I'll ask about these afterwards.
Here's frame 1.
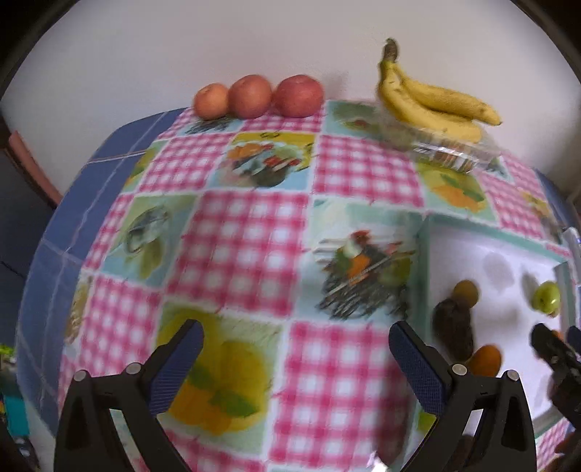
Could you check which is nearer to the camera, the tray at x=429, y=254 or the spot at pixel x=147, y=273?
I'd say the tray at x=429, y=254.
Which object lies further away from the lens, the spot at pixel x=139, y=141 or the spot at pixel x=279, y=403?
My answer is the spot at pixel x=139, y=141.
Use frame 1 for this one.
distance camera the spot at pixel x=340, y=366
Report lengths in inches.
I'd estimate 5.9 inches.
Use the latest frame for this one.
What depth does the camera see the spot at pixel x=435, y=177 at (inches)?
8.9 inches or so.
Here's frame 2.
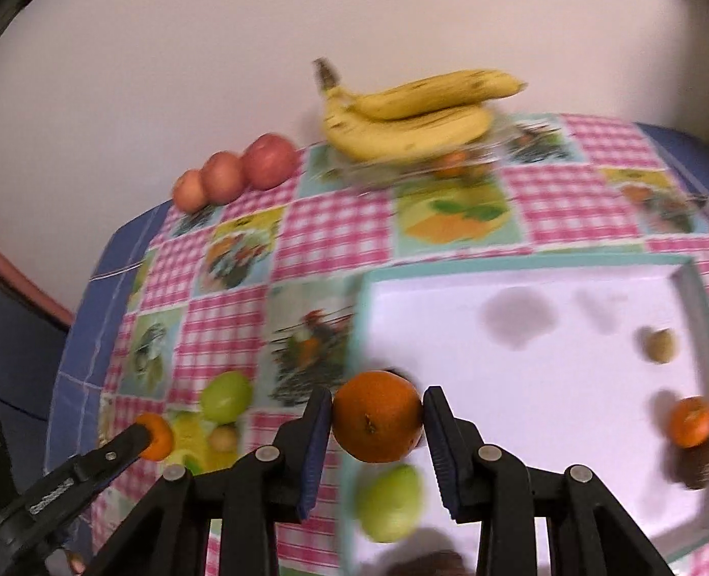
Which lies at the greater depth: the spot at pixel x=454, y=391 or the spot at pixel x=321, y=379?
The spot at pixel x=321, y=379, it's more distant.
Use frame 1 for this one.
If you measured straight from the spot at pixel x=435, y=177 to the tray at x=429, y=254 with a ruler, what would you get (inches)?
It comes to 5.6 inches.
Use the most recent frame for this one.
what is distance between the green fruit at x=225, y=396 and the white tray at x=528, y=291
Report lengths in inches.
It comes to 9.7 inches.
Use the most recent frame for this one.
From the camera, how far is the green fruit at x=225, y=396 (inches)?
8.6 inches from the camera.
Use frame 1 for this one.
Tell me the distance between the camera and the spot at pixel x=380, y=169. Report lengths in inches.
It's roughly 9.1 inches from the lens.
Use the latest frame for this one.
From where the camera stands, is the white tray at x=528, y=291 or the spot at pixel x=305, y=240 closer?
Should be the white tray at x=528, y=291.
